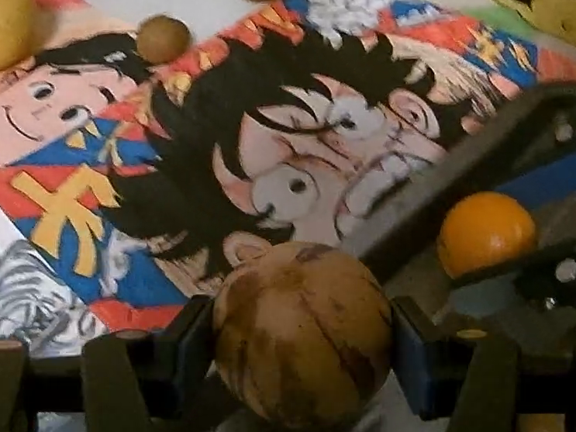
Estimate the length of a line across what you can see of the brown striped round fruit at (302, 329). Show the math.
Real size ≈ 4.8 cm
Edges: (302, 243), (302, 429)
Size in the image = 429 - 243 = 186 px
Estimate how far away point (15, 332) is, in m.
0.19
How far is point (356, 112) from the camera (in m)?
0.28
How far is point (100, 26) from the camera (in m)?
0.34
